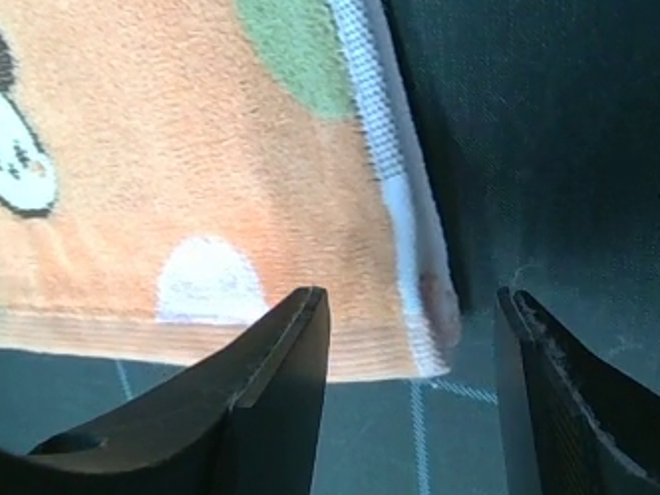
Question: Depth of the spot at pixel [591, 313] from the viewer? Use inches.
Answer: 6.0

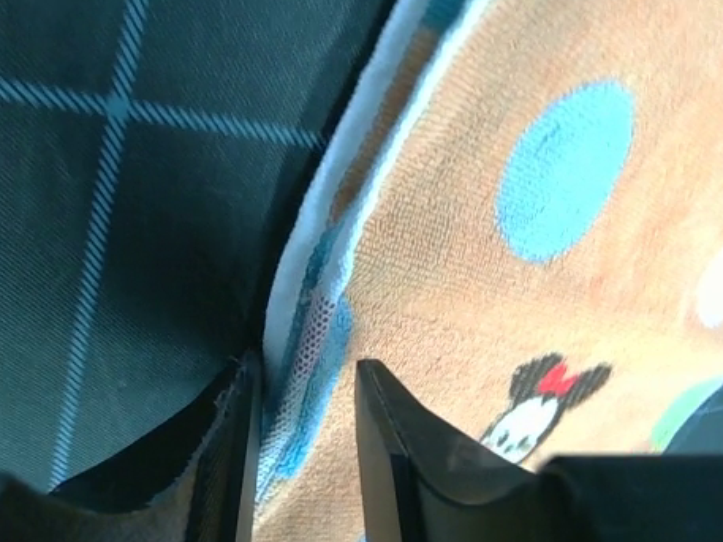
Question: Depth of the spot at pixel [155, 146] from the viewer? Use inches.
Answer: 4.3

